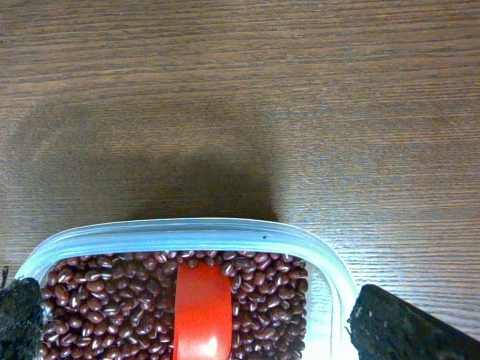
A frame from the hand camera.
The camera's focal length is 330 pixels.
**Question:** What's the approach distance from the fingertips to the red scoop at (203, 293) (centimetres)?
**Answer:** ~5.2 centimetres.

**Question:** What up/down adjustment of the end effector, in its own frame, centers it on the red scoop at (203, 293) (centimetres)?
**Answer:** 4.8 centimetres down.

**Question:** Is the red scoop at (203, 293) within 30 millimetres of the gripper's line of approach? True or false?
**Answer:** False.

